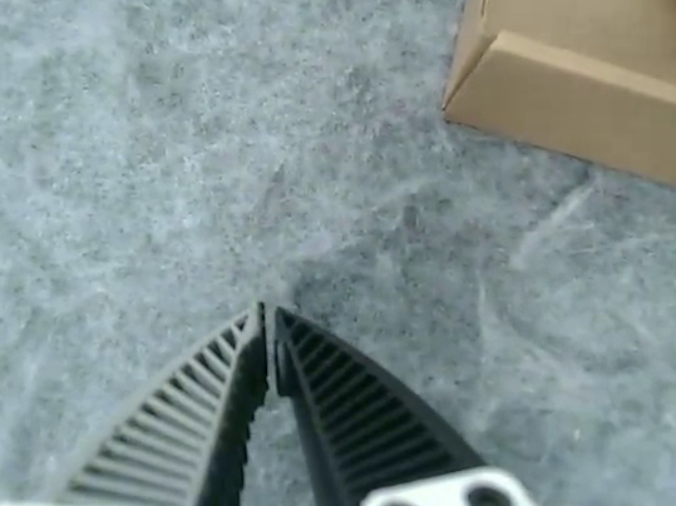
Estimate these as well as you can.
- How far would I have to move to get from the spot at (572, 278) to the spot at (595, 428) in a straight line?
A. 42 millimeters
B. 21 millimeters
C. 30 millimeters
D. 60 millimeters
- A. 42 millimeters
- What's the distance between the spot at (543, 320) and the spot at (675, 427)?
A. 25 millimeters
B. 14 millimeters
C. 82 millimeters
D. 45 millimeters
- D. 45 millimeters
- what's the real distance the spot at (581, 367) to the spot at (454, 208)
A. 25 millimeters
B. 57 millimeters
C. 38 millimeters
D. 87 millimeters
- B. 57 millimeters
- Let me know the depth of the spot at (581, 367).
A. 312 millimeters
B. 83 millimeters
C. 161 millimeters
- C. 161 millimeters
